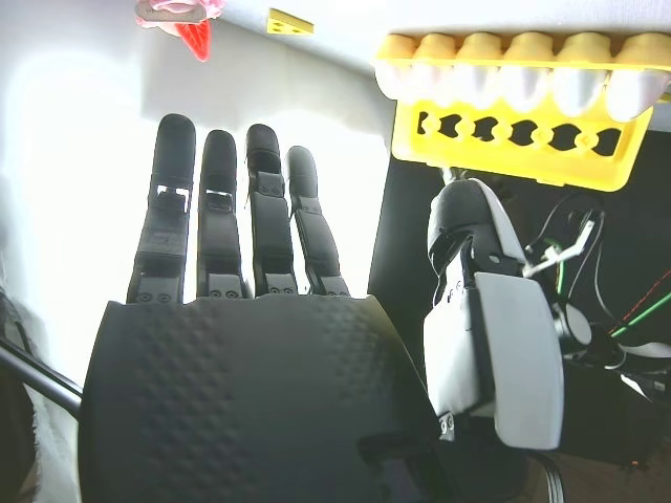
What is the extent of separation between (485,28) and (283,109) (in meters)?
0.26

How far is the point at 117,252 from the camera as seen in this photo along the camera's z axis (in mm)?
356

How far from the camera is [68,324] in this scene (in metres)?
0.34

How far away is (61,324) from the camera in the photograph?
337 millimetres

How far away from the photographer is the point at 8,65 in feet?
0.89

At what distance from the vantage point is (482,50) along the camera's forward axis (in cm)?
31.3

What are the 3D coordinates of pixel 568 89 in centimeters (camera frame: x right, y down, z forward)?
(20.3, -15.2, 28.3)

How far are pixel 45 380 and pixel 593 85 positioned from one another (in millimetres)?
603

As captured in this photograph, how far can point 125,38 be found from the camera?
31.8 centimetres

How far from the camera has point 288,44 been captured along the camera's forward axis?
1.431ft

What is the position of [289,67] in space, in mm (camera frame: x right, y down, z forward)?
(-66, -262, 442)

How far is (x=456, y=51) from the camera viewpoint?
13.33 inches

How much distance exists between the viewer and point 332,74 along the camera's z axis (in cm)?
49.3

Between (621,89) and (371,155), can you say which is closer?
(621,89)

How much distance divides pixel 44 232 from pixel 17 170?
60mm

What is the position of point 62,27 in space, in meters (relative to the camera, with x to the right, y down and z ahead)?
(-0.252, -0.213, 0.286)

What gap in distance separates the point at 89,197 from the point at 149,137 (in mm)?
87

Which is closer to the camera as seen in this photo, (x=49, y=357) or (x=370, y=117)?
(x=49, y=357)

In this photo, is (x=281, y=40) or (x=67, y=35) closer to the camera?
(x=67, y=35)

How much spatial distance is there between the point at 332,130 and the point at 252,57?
6.12 inches

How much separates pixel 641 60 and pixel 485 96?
0.426 feet
